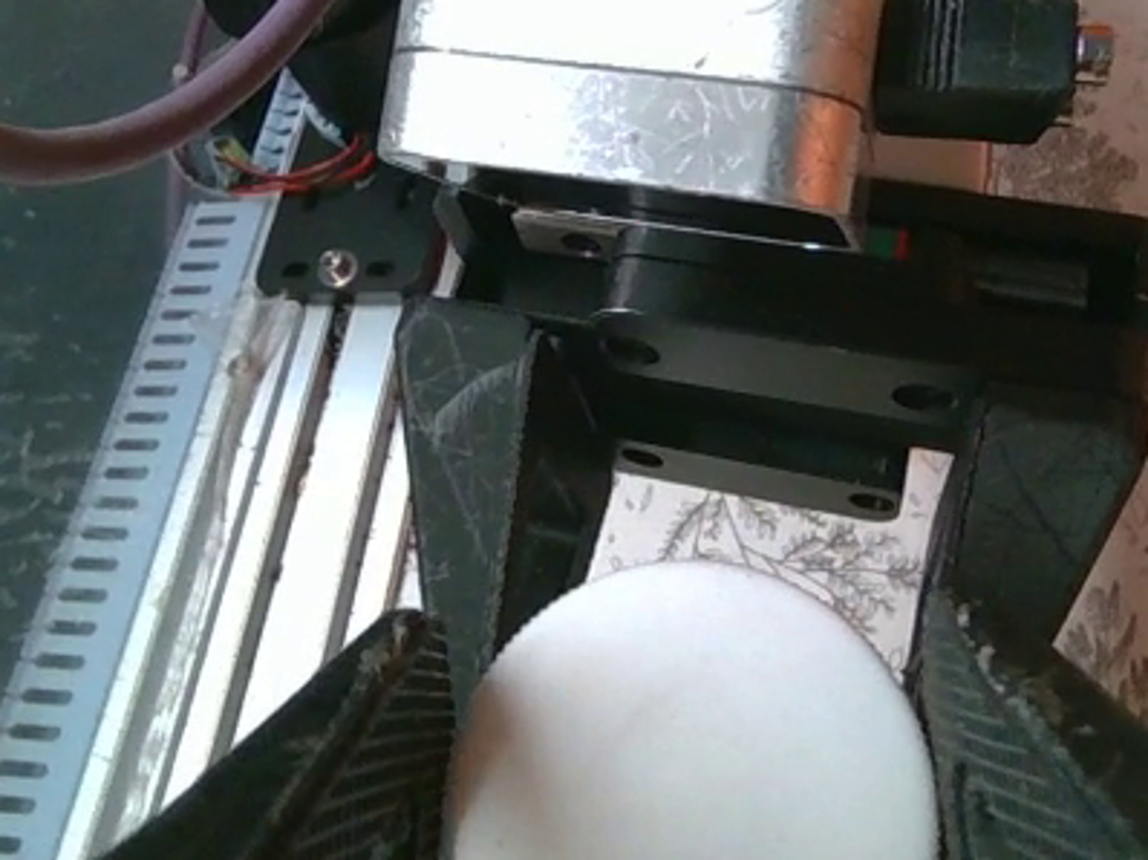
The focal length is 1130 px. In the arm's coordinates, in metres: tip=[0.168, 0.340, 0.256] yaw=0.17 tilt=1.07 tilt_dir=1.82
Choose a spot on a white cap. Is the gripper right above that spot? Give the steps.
White cap: at (693, 771)
Going straight down, the gripper lands at: (685, 652)
Offset right in the picture ≈ 0.001 m
Offset up in the picture ≈ -0.010 m
Picture right, in the arm's axes = (cos(yaw), sin(yaw)) = (cos(0.17), sin(0.17)) = (0.986, 0.169)
Picture up, in the arm's axes = (-sin(yaw), cos(yaw)) = (-0.169, 0.986)
Move = offset right * picture right + offset up * picture up = 0.001 * (0.986, 0.169) + (-0.010) * (-0.169, 0.986) = (0.003, -0.010) m
Goal = tip + move = (0.168, 0.340) + (0.003, -0.010) = (0.171, 0.330) m
Distance to move = sqrt(0.003^2 + (-0.010)^2) = 0.010 m
Lined up (within 0.02 m)? 0.010 < 0.02, so yes
